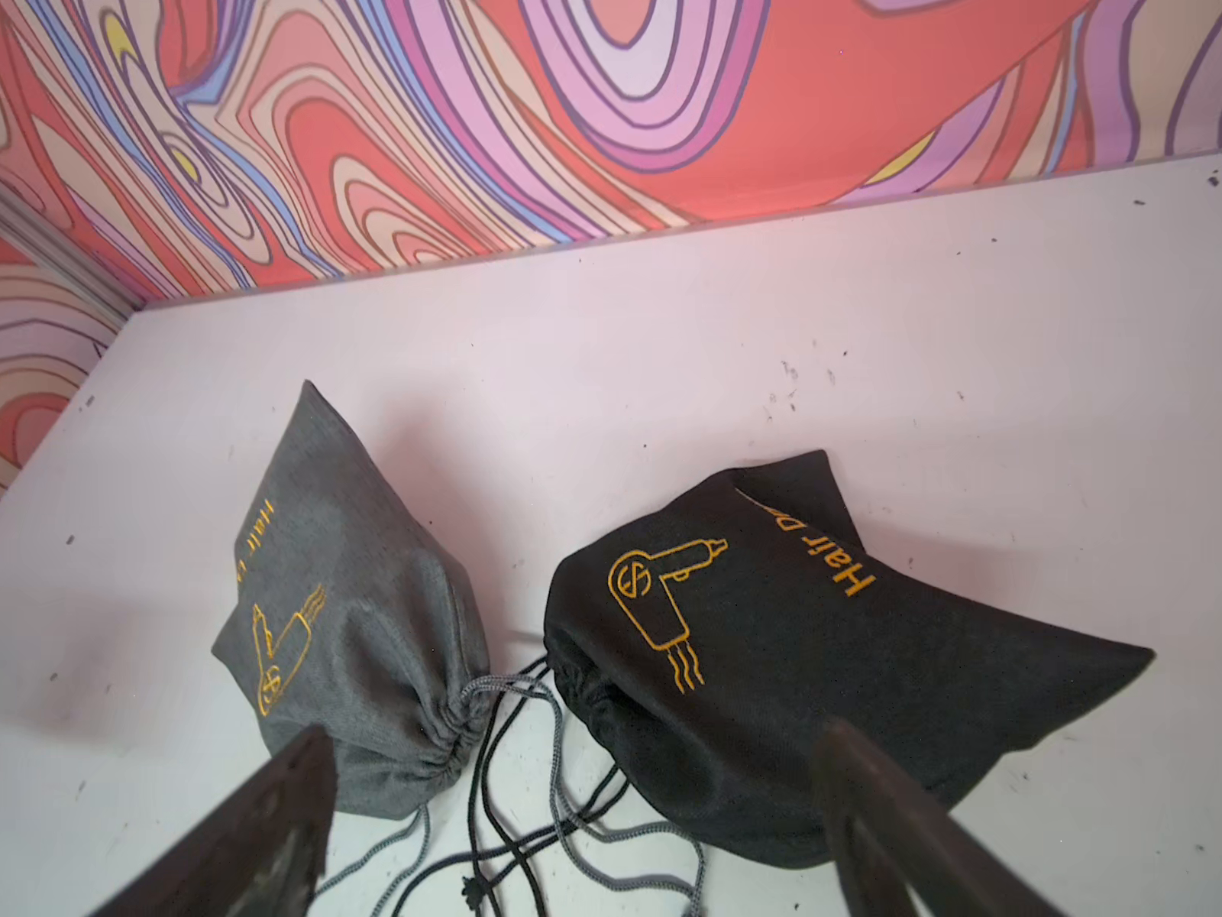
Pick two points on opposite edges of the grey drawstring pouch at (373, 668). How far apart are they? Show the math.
Physical span ≈ 20.6 cm
Endpoints: (248, 512), (458, 774)
Span in pixels = √((458 - 248)² + (774 - 512)²) = 336 px
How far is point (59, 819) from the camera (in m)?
0.355
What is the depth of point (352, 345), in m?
0.526
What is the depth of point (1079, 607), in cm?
25.4
